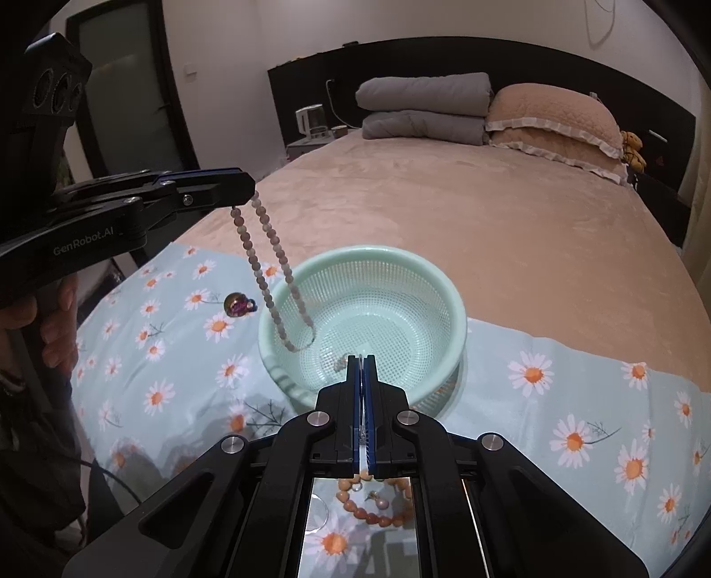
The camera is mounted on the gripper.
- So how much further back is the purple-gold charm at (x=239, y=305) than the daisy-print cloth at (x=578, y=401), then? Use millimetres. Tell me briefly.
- I'd say 187 millimeters.
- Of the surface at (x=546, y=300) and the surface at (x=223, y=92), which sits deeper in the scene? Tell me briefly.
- The surface at (x=223, y=92), by depth.
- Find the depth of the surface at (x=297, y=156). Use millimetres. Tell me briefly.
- Estimated at 1606 millimeters.
